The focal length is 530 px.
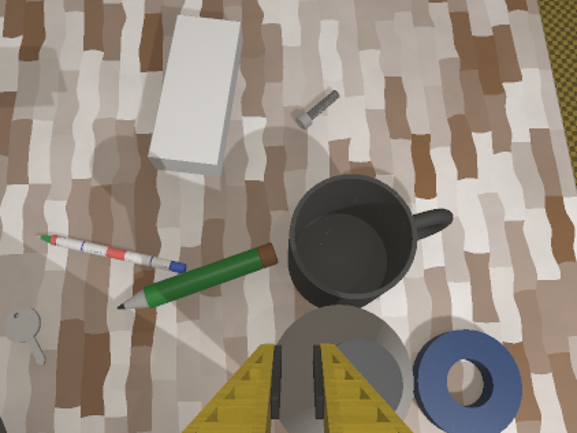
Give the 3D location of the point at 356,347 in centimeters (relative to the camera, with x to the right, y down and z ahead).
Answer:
(2.4, 4.7, 19.1)

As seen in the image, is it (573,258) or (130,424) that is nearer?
(130,424)

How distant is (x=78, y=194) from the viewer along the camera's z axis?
41.7 centimetres

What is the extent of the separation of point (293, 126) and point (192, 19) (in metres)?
0.117

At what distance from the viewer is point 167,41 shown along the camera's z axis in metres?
0.453

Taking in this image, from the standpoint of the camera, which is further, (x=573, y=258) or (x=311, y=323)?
(x=573, y=258)

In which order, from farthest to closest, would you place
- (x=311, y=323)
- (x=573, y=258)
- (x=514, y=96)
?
(x=514, y=96), (x=573, y=258), (x=311, y=323)

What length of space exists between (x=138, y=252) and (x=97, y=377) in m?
0.092

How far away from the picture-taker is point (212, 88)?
41.1 centimetres

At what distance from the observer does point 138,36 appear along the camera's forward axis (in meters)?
0.454

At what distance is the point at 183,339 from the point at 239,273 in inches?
2.44

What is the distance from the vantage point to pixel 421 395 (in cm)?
36.3

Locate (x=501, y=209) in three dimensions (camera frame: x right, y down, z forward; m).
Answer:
(0.167, -0.005, 0.418)

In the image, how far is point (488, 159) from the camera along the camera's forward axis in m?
0.429

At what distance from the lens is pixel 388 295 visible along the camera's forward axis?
39.9 centimetres

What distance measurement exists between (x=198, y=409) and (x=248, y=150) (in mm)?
196

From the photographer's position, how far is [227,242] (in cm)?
40.8
